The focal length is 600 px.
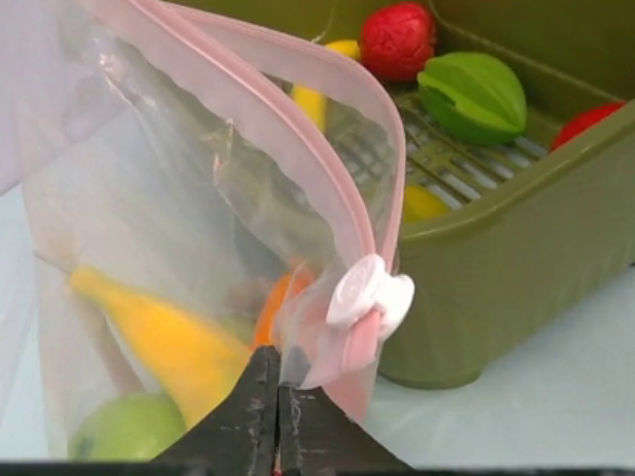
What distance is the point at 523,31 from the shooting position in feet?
1.55

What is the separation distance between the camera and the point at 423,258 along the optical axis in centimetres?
26.4

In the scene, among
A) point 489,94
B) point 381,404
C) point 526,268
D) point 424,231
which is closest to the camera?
point 424,231

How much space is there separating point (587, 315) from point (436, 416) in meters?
0.12

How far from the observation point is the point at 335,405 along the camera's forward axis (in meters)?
0.10

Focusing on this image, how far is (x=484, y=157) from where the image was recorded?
48.1 cm

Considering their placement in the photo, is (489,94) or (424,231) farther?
(489,94)

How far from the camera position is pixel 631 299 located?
0.39 metres

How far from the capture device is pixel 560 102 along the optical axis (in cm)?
46.5

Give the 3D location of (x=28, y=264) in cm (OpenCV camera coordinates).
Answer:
(-27.6, 2.5, 55.9)

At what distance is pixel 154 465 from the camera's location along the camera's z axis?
1.35 inches

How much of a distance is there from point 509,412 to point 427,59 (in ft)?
1.04

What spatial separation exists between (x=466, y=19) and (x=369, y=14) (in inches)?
4.09

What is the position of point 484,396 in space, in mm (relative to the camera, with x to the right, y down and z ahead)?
(101, 96, 361)

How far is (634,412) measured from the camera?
33.6 cm

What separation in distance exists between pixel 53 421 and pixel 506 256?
0.33 meters
